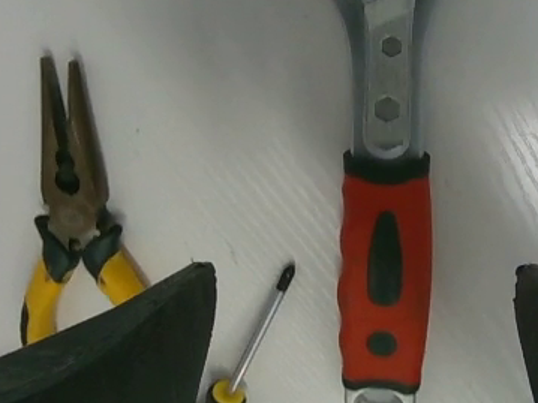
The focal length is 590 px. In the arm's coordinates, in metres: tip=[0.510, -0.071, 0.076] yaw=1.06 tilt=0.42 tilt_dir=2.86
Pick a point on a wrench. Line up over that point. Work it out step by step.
Wrench: at (385, 244)
Going straight down, the gripper lands at: (373, 185)
Error right in the picture ≈ 0.005 m
Error up in the picture ≈ -0.023 m
Picture right, in the arm's axes = (cos(yaw), sin(yaw)) = (cos(1.06), sin(1.06)) = (0.489, 0.872)
Picture up, in the arm's axes = (-sin(yaw), cos(yaw)) = (-0.872, 0.489)
Move = error right × picture right + error up × picture up = 0.005 × (0.489, 0.872) + (-0.023) × (-0.872, 0.489) = (0.023, -0.007) m
Goal = tip + move = (0.510, -0.071) + (0.023, -0.007) = (0.533, -0.078) m
Distance to move = √(0.023² + (-0.007)²) = 0.024 m
Lined up to begin with (within 0.02 m)? 0.024 ≥ 0.02, so no
